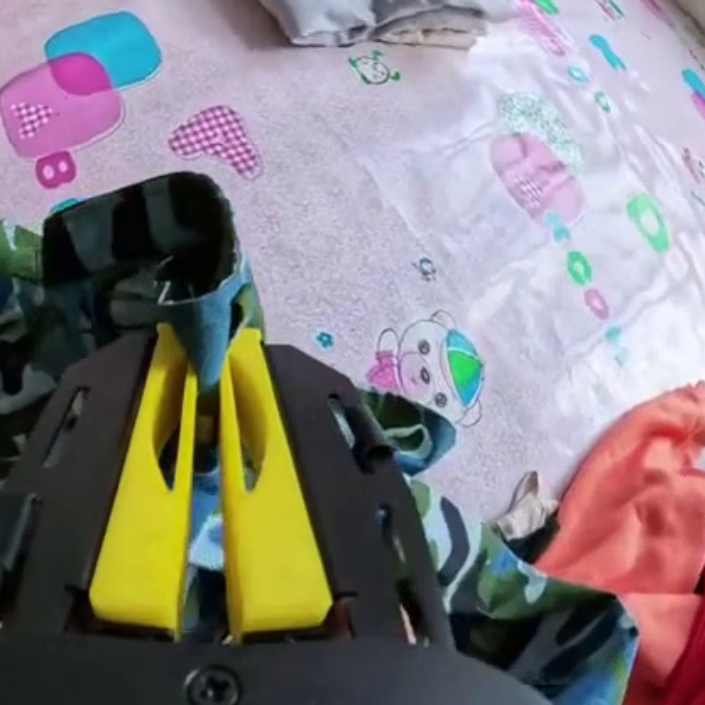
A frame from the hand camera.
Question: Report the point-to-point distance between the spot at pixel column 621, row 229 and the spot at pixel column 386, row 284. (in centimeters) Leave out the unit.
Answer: 49.3

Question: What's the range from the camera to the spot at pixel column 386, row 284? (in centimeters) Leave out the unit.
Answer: 56.1

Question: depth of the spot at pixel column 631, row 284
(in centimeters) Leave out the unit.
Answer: 73.7

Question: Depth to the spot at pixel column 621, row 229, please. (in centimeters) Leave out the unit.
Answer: 76.7

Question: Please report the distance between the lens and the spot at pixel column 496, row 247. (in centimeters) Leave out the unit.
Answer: 64.2

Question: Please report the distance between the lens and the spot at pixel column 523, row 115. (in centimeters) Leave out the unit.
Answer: 75.6

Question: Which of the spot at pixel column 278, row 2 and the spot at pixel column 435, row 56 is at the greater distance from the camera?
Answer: spot at pixel column 435, row 56

